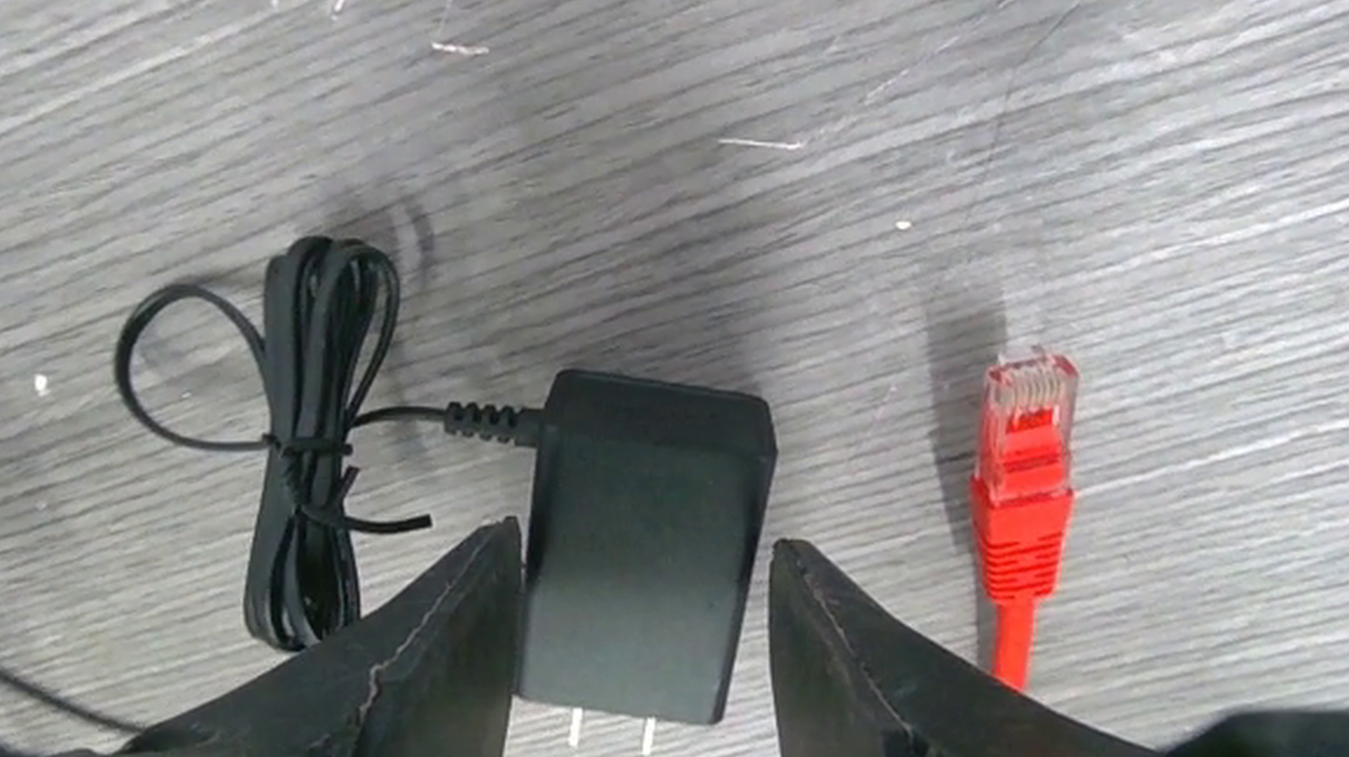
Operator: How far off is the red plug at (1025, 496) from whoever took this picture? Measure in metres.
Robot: 0.159 metres.
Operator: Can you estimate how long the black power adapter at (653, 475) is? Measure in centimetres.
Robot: It's 5.2 centimetres long.
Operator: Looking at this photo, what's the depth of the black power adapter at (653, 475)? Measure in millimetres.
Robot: About 146 millimetres.
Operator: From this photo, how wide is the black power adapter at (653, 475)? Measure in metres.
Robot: It measures about 0.033 metres.
